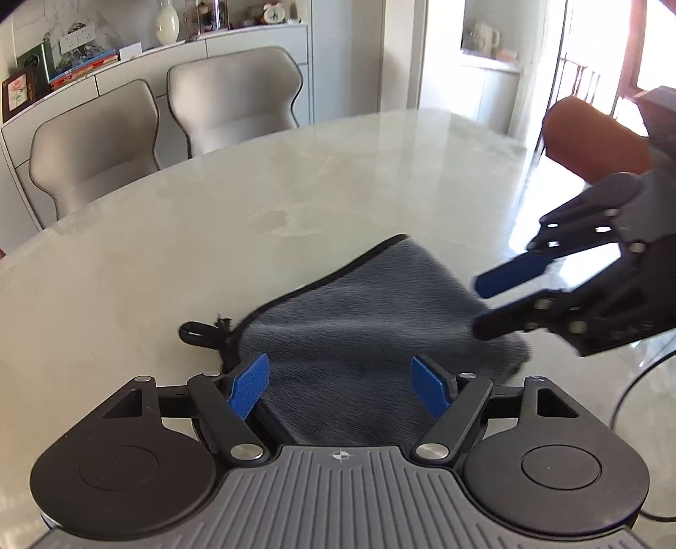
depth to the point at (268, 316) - 21.2 centimeters
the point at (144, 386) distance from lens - 8.2 centimeters
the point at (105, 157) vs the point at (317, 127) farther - The point at (105, 157)
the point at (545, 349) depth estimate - 21.5 centimeters
